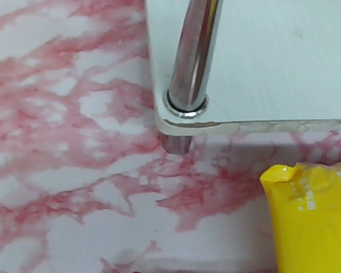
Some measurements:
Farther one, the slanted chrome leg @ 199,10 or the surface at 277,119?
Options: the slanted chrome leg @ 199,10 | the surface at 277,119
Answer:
the surface at 277,119
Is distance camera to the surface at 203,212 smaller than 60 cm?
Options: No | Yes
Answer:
Yes
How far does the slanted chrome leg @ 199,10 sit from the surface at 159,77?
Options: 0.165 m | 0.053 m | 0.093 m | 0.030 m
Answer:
0.093 m
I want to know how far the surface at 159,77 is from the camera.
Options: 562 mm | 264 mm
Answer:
264 mm
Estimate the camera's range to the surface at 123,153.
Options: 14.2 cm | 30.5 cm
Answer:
30.5 cm
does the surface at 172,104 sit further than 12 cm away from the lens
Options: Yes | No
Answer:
Yes
